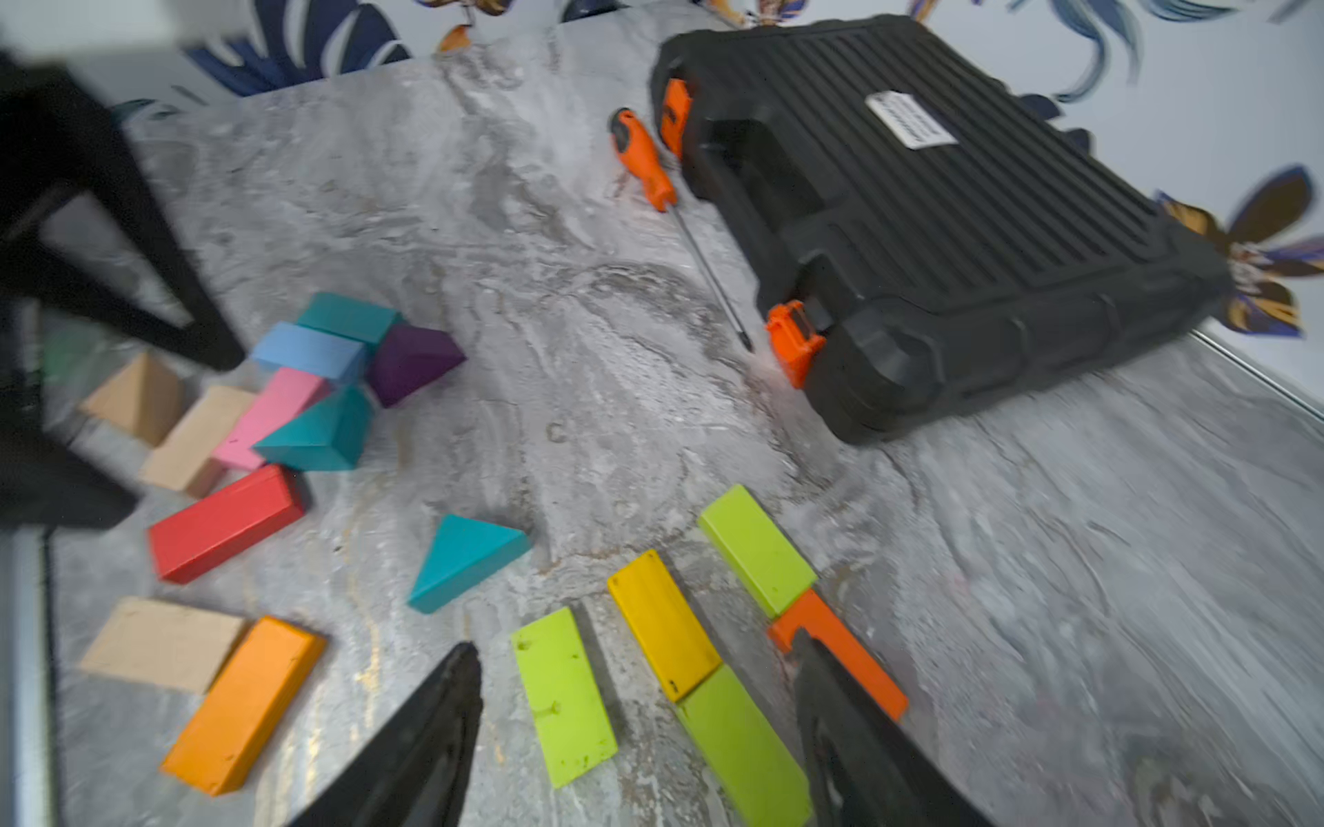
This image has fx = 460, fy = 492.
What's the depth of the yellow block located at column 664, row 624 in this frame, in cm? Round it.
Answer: Approximately 22 cm.
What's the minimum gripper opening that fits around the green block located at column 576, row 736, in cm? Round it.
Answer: Somewhere near 3 cm.
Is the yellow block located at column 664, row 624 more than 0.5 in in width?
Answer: Yes
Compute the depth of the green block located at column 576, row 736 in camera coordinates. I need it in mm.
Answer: The green block located at column 576, row 736 sits about 199 mm away.
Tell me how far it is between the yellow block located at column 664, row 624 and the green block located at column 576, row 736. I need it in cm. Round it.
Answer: The distance is about 6 cm.
